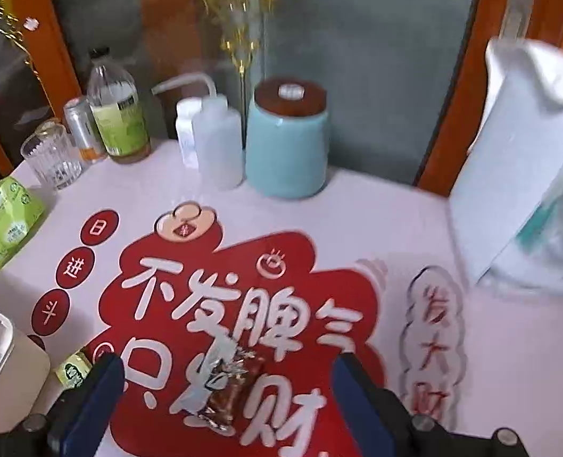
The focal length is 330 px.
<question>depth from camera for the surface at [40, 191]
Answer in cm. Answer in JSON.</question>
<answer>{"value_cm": 43.6}</answer>
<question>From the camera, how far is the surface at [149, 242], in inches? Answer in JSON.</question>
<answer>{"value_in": 15.1}</answer>
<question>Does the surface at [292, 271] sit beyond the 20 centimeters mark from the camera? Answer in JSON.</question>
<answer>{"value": true}</answer>
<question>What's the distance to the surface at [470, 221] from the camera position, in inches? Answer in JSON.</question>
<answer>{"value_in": 14.1}</answer>
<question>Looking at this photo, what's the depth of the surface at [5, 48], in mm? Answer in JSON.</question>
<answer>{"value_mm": 430}</answer>
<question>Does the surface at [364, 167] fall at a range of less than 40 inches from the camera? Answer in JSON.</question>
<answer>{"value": true}</answer>
